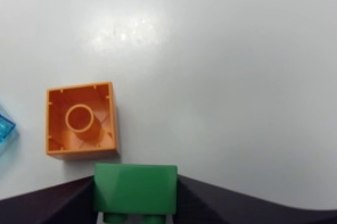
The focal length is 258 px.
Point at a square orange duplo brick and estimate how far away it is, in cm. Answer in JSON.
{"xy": [83, 122], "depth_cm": 12.0}
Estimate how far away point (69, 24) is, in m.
0.157
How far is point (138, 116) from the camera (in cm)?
13.5
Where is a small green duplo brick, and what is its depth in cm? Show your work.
Position in the image: (135, 188)
Opposite edges: (134, 214), (135, 165)
Span in pixels = √((135 - 134)² + (214 - 165)²) = 49 px
Actual span ≈ 1.9 cm
Distance from the camera = focal length × actual span / span in pixels = 258 × 1.9 / 49 = 10.0 cm
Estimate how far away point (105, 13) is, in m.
0.158
